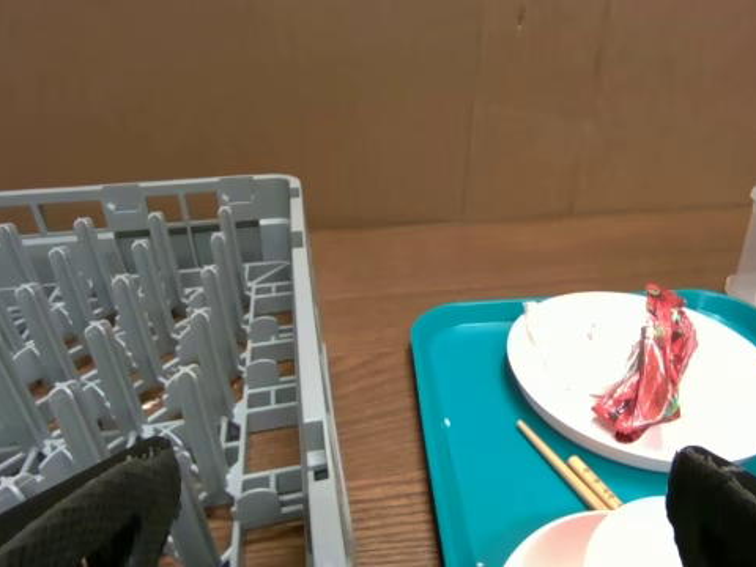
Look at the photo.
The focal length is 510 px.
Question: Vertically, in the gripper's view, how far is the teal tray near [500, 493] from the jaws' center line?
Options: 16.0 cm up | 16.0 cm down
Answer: 16.0 cm down

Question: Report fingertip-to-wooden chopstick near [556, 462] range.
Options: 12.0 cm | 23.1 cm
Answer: 23.1 cm

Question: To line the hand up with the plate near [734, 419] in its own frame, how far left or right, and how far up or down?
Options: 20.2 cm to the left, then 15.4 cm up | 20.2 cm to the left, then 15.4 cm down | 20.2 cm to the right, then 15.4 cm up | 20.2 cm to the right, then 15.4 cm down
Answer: 20.2 cm to the right, then 15.4 cm down

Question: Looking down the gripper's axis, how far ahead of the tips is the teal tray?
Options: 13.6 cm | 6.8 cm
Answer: 13.6 cm

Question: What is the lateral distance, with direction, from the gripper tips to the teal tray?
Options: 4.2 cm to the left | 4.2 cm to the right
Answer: 4.2 cm to the right

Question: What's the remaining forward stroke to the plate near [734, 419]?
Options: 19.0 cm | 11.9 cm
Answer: 19.0 cm

